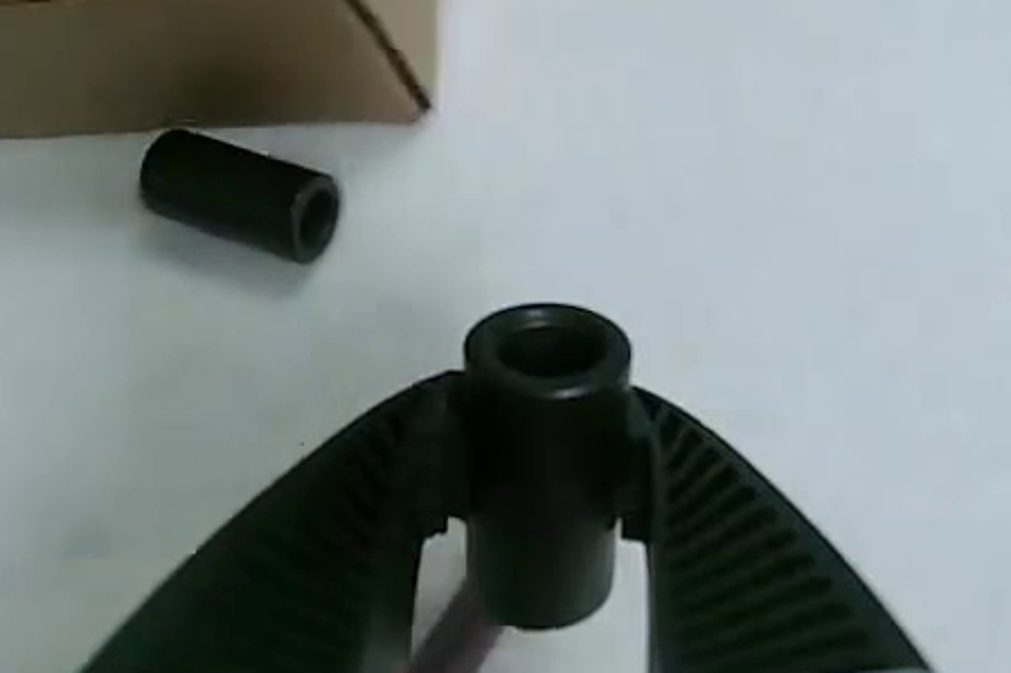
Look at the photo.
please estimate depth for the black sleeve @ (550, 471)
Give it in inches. 4.8 inches
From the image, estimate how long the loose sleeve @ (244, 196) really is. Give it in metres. 0.039 metres
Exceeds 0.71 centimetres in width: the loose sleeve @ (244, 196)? yes
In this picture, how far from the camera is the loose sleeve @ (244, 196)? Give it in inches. 7.5 inches
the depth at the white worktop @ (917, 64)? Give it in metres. 0.189 metres
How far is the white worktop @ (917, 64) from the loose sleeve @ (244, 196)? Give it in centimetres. 12.8 centimetres
